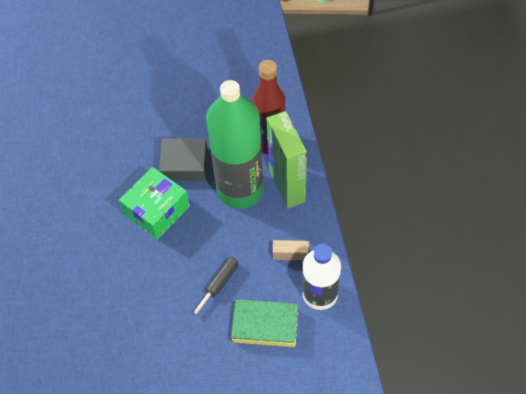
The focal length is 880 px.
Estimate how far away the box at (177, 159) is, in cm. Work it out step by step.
Real size ≈ 8.7 cm
Edges: (160, 159), (206, 159)
Size in pixels = 206 - 160 = 46 px
Distance = focal length × real size / size in pixels = 880 × 8.7 / 46 = 166.4 cm
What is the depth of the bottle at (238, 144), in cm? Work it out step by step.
Real size ≈ 8.5 cm
Edges: (210, 148), (260, 141)
Size in pixels = √((260 - 210)² + (148 - 141)²) = 50 px
Distance = focal length × real size / size in pixels = 880 × 8.5 / 50 = 149.6 cm
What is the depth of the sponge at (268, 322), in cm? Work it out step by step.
Real size ≈ 10.6 cm
Edges: (233, 320), (295, 325)
Size in pixels = √((295 - 233)² + (325 - 320)²) = 62 px
Distance = focal length × real size / size in pixels = 880 × 10.6 / 62 = 150.5 cm
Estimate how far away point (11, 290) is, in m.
1.565
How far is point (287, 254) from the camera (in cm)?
155.8
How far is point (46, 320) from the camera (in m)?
1.535
